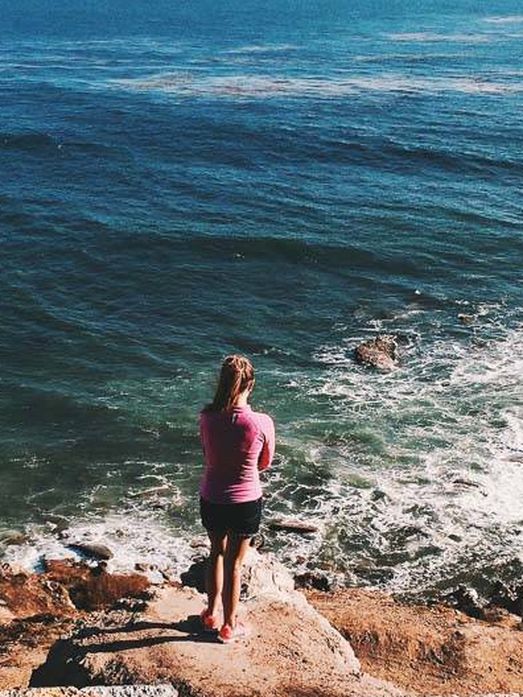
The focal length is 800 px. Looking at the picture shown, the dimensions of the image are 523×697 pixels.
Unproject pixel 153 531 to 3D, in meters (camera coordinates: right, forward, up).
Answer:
(-2.86, 21.07, -4.87)

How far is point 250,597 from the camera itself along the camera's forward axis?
39.1 ft

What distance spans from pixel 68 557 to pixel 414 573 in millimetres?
8679

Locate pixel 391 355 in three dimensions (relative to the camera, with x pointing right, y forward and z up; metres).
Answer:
(4.88, 30.10, -0.28)

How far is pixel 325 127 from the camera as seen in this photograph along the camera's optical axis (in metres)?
63.8

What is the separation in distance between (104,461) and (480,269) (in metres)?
22.0

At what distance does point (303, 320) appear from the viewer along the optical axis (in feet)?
110

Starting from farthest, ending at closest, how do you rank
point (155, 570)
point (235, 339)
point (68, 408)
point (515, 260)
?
1. point (515, 260)
2. point (235, 339)
3. point (68, 408)
4. point (155, 570)

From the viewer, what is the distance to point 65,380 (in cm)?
2852

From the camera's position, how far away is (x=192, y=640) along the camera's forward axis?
31.7ft

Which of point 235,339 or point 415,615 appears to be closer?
point 415,615

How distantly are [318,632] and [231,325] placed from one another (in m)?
22.6

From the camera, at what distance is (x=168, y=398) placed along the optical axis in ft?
90.5

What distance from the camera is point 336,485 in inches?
900

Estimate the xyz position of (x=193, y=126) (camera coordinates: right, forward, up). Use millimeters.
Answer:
(-5401, 64052, 17618)

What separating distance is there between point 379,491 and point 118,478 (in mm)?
7614

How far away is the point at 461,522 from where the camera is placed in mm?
21435

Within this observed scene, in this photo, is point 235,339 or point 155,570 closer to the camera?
point 155,570

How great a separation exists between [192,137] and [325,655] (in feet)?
179

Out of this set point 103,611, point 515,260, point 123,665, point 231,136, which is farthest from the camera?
point 231,136

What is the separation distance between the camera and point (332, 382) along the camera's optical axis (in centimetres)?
2831

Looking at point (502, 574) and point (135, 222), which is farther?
point (135, 222)

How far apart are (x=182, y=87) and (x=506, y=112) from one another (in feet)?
104
